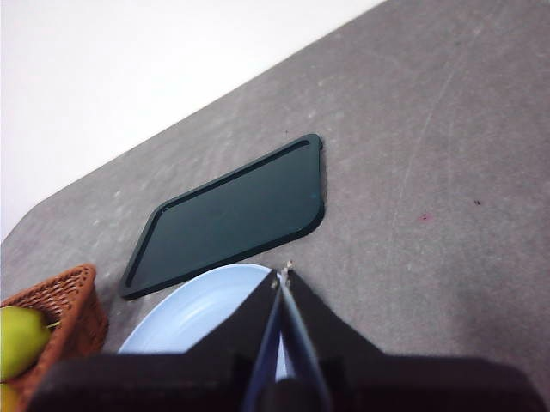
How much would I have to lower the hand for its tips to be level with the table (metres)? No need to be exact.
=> I'd estimate 0.14 metres.
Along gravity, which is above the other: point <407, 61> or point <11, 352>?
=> It's point <11, 352>.
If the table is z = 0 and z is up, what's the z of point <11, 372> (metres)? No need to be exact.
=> It's 0.04 metres up.
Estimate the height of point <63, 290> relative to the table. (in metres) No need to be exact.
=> It's 0.05 metres up.
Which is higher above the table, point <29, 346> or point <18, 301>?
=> Point <18, 301> is higher.
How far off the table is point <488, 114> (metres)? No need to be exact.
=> It's 0.00 metres up.
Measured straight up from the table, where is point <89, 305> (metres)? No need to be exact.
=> Its height is 0.05 metres.
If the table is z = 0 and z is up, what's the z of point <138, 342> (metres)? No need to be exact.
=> Its height is 0.02 metres.
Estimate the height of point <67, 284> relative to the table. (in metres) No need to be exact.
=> Its height is 0.05 metres.
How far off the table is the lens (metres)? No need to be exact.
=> The camera is at 0.22 metres.
